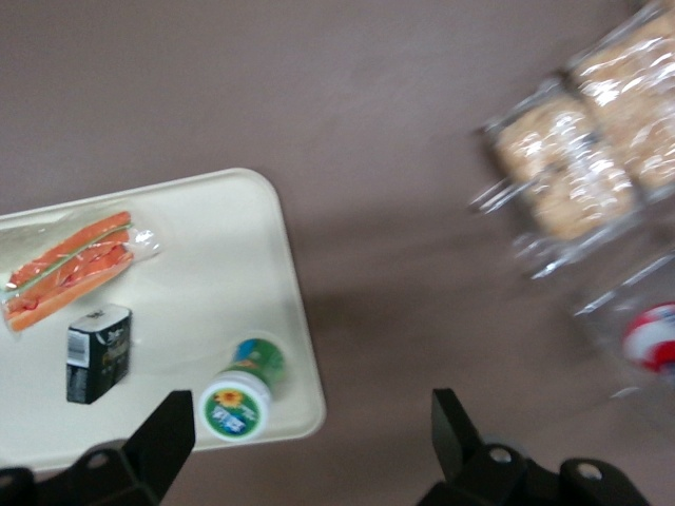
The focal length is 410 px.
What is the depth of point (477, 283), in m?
0.364
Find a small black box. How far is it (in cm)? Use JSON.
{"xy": [99, 337], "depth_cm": 34.5}
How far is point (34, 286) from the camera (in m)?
0.292
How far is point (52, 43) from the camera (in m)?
0.339
